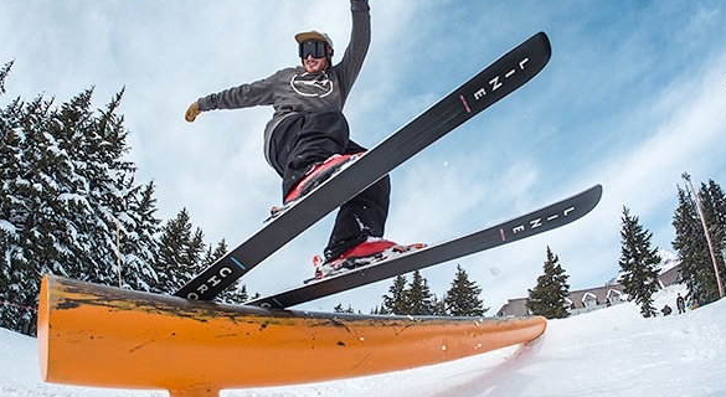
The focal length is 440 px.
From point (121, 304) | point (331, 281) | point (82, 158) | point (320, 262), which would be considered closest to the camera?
point (121, 304)

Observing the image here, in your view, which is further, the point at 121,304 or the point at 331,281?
the point at 331,281

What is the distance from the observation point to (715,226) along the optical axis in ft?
146

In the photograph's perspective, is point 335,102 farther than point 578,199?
Yes

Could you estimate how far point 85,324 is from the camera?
1.26 m

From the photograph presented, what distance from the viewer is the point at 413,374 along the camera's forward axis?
14.2 feet

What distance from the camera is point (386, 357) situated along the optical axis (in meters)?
2.17

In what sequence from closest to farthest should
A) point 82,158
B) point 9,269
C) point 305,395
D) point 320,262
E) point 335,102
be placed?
point 320,262, point 335,102, point 305,395, point 9,269, point 82,158

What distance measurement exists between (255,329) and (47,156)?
16.7 metres

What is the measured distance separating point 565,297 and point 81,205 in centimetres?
3230

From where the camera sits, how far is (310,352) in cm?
177

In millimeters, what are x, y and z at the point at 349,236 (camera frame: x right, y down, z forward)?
(-76, 202, 2373)

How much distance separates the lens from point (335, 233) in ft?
8.01

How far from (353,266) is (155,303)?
1018 millimetres

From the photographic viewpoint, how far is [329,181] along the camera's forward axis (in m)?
1.89

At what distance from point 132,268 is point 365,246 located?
16927 millimetres

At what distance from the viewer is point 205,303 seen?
5.55 ft

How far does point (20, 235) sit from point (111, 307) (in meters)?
16.4

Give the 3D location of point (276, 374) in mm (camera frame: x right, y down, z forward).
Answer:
(-337, 678, 1686)

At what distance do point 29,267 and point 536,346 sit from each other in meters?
16.0

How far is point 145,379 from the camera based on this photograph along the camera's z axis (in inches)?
54.5

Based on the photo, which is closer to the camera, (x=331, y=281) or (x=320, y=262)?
(x=331, y=281)

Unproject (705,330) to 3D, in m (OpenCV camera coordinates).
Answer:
(1.77, 0.69, 2.40)
